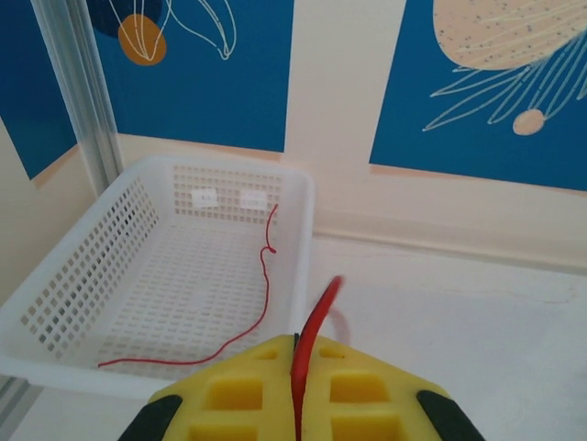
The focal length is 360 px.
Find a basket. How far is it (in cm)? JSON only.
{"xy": [156, 275], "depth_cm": 48.3}
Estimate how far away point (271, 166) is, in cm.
53.2
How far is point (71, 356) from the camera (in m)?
0.372
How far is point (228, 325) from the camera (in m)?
0.431
